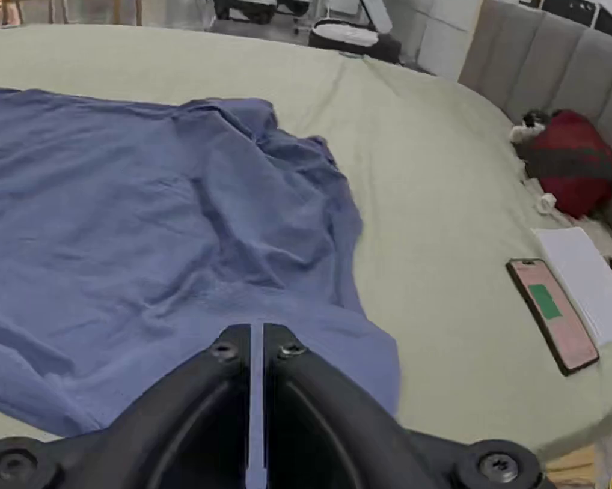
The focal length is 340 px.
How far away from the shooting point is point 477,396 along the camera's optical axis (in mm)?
262

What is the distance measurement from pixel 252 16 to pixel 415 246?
363.9 centimetres

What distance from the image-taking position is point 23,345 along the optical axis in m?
0.186

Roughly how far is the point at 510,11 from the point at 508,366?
3.413 feet

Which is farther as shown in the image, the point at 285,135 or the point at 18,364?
the point at 285,135

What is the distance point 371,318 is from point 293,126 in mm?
346

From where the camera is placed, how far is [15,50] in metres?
0.570

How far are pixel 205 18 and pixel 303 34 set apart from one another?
45.90 inches

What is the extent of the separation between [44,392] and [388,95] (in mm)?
830

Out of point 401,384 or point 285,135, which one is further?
point 285,135

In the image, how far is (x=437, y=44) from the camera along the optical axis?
2.617 meters

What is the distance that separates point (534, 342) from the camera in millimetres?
315

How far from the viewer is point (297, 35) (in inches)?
119.89

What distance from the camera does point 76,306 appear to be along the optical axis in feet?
0.735

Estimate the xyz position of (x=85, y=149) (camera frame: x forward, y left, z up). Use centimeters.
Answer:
(34.9, 27.2, 11.0)

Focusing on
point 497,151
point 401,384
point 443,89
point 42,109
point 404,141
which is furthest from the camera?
point 443,89

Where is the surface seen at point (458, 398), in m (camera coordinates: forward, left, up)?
(0.258, -0.130, -0.133)

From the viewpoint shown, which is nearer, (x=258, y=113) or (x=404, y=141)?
(x=258, y=113)

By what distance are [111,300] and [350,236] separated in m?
0.240

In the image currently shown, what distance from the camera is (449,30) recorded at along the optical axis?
7.999ft

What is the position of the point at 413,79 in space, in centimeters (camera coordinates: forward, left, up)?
(93.3, -34.4, 48.7)

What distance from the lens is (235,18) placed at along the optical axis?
3030mm

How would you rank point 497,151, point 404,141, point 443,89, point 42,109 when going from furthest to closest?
point 443,89 → point 497,151 → point 404,141 → point 42,109
